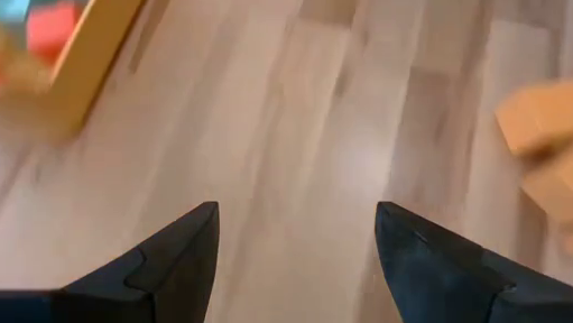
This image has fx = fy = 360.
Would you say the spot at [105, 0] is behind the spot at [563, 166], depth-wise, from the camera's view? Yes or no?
Yes.
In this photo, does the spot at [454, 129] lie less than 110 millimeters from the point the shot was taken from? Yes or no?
No.
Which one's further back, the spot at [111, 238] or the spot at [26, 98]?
Of the spot at [111, 238] and the spot at [26, 98], the one sitting further away is the spot at [111, 238].
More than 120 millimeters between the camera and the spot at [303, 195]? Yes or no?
Yes.
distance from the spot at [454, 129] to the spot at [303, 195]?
The distance separating the spot at [454, 129] and the spot at [303, 195] is roughly 99 millimeters.
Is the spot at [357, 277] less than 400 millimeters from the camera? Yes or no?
Yes.
